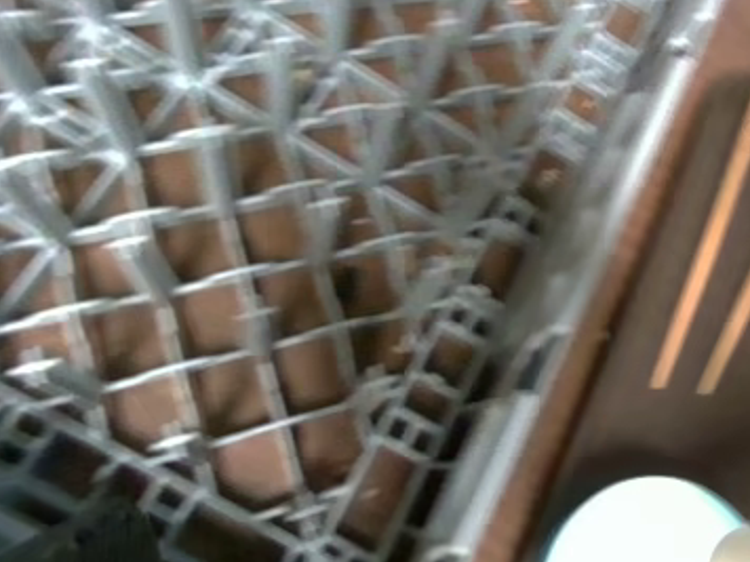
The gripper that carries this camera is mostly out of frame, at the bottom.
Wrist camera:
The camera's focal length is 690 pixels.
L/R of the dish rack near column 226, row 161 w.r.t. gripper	left
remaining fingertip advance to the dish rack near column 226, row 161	11 inches
